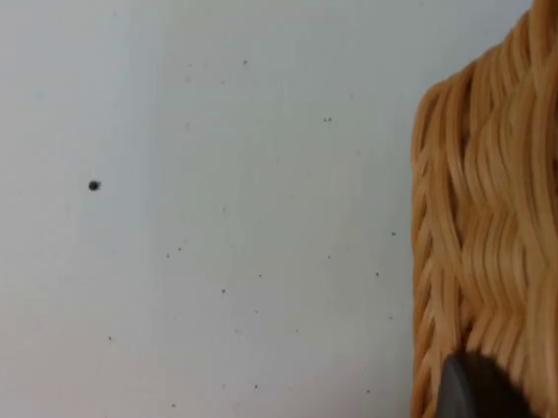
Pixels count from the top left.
**What depth would a depth sensor at the camera report for the woven basket wall @ x=500, y=223?**
~0.11 metres.

**What depth would a depth sensor at the camera report for the surface at x=247, y=236?**
~0.15 metres.

**What depth would a depth sensor at the camera report for the surface at x=79, y=157?**
~0.15 metres.

**What depth would a depth sensor at the camera report for the surface at x=141, y=368?**
~0.15 metres.

**What depth would a depth sensor at the camera report for the surface at x=272, y=323?**
~0.15 metres.

**What depth would a depth sensor at the camera report for the surface at x=112, y=142?**
~0.15 metres.

**How far is the woven basket wall @ x=500, y=223 to the surface at x=247, y=236?**
~0.07 metres.

**Please tell me the depth of the surface at x=402, y=308 as seen from the camera.**
~0.16 metres.

